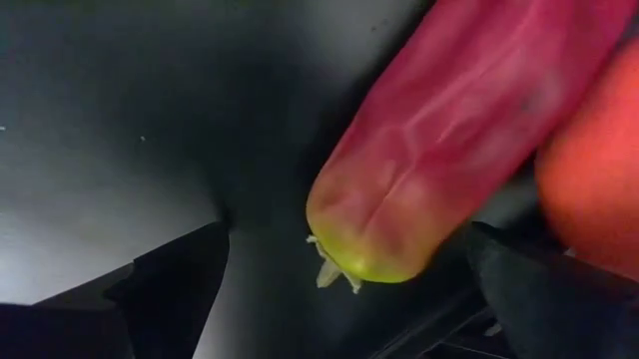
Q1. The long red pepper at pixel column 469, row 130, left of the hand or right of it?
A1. right

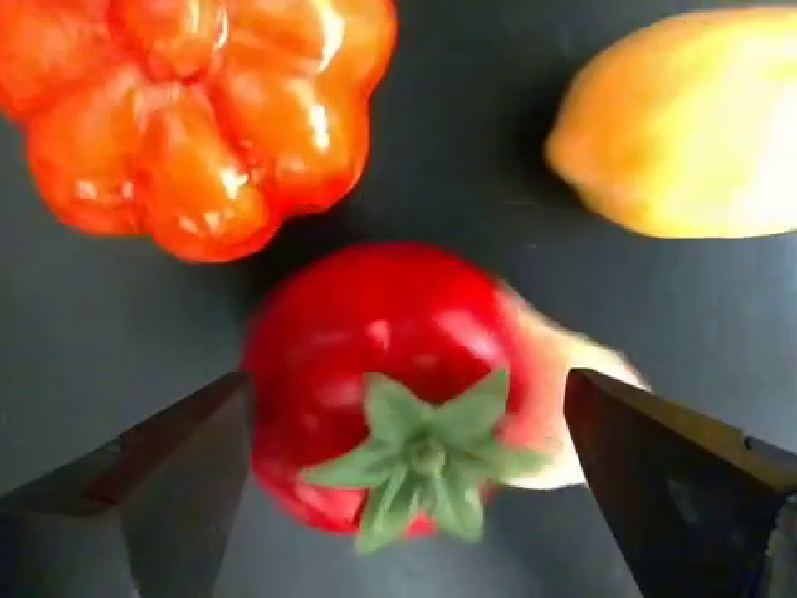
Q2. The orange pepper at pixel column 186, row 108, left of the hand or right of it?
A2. left

